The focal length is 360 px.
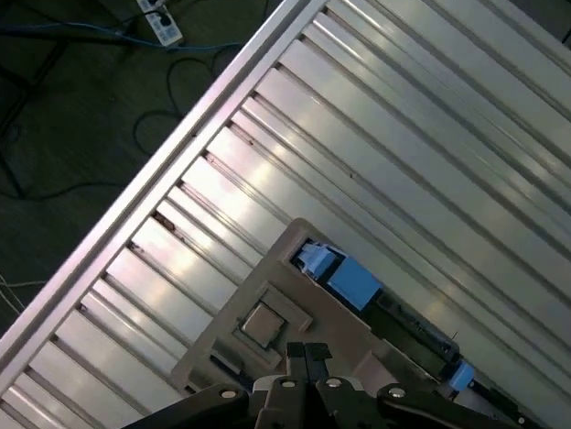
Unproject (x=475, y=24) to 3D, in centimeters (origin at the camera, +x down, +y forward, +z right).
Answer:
(-20.4, 39.0, 20.4)

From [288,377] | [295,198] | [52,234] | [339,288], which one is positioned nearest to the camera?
[288,377]

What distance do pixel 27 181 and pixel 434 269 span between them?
51.00 inches

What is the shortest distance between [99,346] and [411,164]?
0.369 metres

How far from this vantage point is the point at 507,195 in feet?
1.252

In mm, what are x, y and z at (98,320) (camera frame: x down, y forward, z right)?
(108, 363, -190)

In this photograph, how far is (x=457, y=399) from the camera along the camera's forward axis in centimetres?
35.9

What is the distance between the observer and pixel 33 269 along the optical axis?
117.0 centimetres

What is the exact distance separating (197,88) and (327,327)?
1.064m

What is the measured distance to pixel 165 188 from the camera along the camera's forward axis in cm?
36.9

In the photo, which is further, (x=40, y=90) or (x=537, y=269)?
(x=40, y=90)

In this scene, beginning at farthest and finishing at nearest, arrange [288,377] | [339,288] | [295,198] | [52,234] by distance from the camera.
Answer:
[52,234], [295,198], [339,288], [288,377]

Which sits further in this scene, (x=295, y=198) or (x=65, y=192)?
(x=65, y=192)

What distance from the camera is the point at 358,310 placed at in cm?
21.4

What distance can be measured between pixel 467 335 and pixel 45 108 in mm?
1366

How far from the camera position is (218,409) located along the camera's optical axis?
10.3cm

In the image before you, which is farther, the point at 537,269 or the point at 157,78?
the point at 157,78

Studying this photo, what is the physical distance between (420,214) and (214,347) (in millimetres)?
245

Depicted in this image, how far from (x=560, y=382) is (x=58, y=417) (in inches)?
20.27

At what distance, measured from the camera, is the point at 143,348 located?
360 millimetres

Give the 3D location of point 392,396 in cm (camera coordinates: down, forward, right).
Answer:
(5.7, 11.2, 3.3)

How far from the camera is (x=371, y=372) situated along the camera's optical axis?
13.13 inches

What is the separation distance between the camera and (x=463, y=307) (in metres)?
0.374
